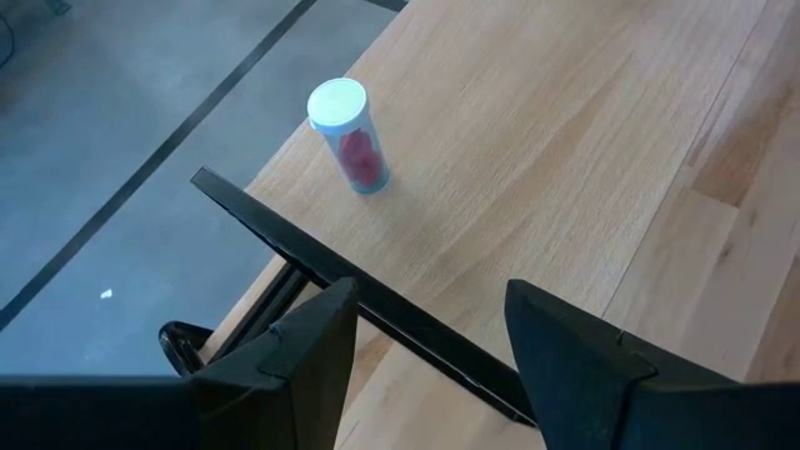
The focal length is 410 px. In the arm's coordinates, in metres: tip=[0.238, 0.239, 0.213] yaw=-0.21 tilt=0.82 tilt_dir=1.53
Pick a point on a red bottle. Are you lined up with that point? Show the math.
Red bottle: at (348, 134)
Spot straight below the gripper: (453, 335)
Gap right in the image ≈ -0.038 m
Gap up in the image ≈ 0.081 m
Image right, in the arm's axes = (cos(yaw), sin(yaw)) = (cos(-0.21), sin(-0.21)) = (0.978, -0.208)
Image up, in the arm's axes = (-sin(yaw), cos(yaw)) = (0.208, 0.978)
Move = gap right × image right + gap up × image up = -0.038 × (0.978, -0.208) + 0.081 × (0.208, 0.978) = (-0.020, 0.087) m
Target = tip + move = (0.238, 0.239) + (-0.020, 0.087) = (0.218, 0.326) m
Length of the move = √((-0.020)² + 0.087²) = 0.089 m
Lined up (within 0.02 m)? 0.089 ≥ 0.02, so no
